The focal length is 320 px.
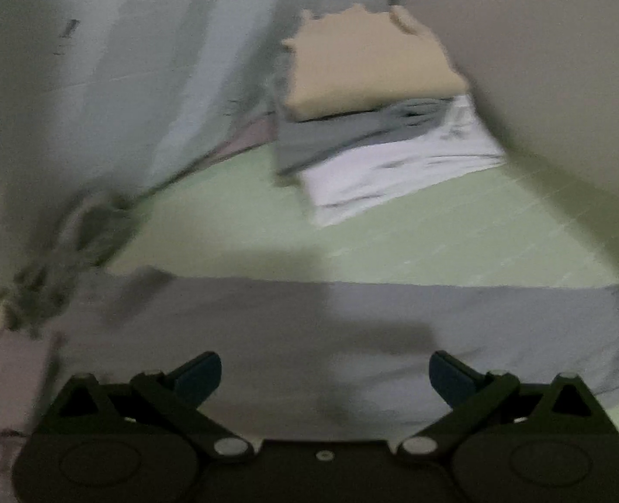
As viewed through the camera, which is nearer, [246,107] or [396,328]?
[396,328]

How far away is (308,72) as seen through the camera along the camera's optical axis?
1.046 ft

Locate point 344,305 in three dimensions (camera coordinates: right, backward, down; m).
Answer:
(0.027, -0.243, 0.041)

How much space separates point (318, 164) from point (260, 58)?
0.881 feet

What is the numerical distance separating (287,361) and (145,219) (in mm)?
357

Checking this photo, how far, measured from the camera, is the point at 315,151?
1.114ft

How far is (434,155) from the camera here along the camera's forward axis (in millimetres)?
338

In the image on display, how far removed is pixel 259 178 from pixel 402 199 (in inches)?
8.32

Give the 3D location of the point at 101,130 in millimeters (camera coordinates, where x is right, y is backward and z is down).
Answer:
(-302, -376, -179)

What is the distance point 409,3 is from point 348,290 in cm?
53.7

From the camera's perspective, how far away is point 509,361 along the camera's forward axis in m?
0.171

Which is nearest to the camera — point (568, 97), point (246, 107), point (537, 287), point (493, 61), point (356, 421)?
point (356, 421)

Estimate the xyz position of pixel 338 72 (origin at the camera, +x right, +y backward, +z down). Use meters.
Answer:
(0.028, -0.308, -0.192)

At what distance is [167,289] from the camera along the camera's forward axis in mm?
301

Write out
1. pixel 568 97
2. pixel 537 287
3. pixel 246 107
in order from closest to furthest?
1. pixel 537 287
2. pixel 568 97
3. pixel 246 107

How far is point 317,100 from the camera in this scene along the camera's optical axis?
1.028 feet

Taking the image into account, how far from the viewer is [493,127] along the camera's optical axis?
0.420 meters

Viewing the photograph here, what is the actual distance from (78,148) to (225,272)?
1.034 feet

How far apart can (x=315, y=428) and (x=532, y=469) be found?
155 mm

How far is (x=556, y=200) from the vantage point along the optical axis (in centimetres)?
28.5

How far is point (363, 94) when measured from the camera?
0.305 meters

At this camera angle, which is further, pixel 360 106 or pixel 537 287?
pixel 360 106

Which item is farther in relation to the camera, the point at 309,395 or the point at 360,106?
the point at 360,106
